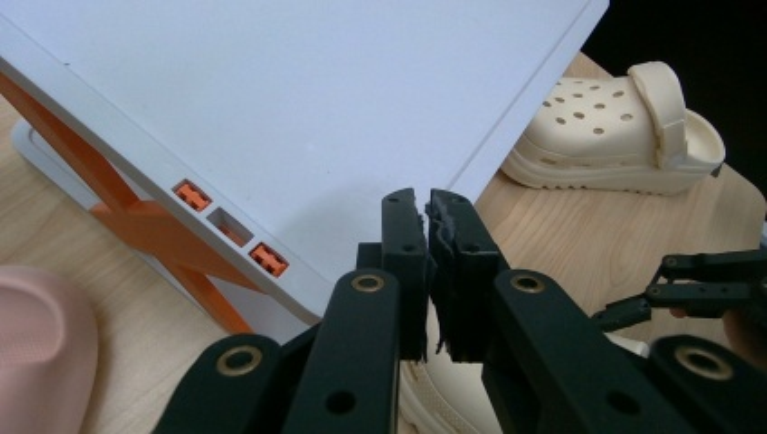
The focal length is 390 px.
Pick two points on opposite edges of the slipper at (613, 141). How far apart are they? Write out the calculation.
Physical span ~ 10.8 cm
Edge pixels: (611, 189), (617, 77)
Apparent span = sqrt((617 - 611)**2 + (189 - 77)**2) = 112 px
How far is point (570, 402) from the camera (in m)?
0.048
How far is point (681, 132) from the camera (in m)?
0.331
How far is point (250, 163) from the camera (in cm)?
14.0
